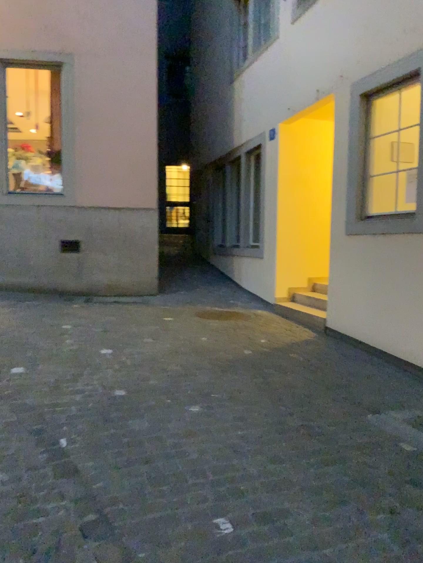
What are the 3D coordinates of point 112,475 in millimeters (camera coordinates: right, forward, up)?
(-486, 2318, -989)

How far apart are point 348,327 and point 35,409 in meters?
3.12

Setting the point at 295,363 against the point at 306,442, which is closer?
the point at 306,442

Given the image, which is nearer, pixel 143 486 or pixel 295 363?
pixel 143 486

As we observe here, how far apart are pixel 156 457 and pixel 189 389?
98 cm

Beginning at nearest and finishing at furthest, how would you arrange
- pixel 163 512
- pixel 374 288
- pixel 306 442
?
pixel 163 512, pixel 306 442, pixel 374 288

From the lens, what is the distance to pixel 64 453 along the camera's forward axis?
2496mm

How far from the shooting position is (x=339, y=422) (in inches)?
120

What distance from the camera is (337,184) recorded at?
15.9 feet

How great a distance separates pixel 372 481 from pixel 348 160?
3.27 metres

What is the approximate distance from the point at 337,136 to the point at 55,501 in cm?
417

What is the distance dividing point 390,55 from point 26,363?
4.09m

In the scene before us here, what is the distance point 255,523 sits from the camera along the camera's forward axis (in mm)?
2000

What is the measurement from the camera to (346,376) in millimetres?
3904

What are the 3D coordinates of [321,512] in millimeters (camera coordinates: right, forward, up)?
(498, 2102, -1065)

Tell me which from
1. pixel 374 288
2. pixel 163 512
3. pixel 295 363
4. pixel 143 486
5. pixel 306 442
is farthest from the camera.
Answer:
pixel 374 288

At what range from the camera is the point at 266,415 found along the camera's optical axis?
10.1 ft

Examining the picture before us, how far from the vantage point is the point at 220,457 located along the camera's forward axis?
2.55 metres

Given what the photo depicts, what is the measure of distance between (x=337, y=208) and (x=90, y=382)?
3027mm

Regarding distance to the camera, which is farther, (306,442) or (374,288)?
(374,288)

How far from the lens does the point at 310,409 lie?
3225 millimetres

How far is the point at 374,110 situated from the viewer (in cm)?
457

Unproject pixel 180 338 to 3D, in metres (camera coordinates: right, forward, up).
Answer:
(-0.30, 4.68, -0.63)
